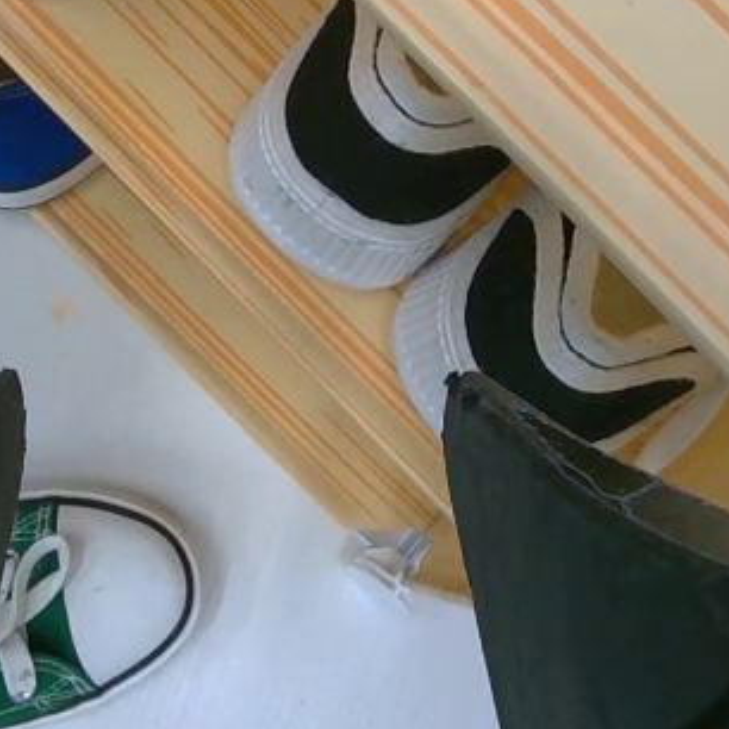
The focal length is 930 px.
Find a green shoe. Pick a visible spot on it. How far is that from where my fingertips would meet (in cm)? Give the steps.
Where the fingertips would meet: at (231, 385), depth ~ 14.9 cm
Green shoe: at (96, 587), depth ~ 36.2 cm
Forward = object depth - fingertip depth = 36.2 - 14.9 = 21.3 cm
Right of the fingertips ~ -5.5 cm
Down from the fingertips ~ 10.3 cm
Straight-line distance = sqrt(forward**2 + right**2 + down**2) = sqrt(21.3**2 + (-5.5)**2 + 10.3**2) = 24.3 cm
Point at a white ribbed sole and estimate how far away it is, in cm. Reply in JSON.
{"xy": [315, 227], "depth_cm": 25.8}
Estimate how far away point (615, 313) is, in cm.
21.2
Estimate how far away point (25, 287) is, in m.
0.43
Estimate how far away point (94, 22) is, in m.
0.30
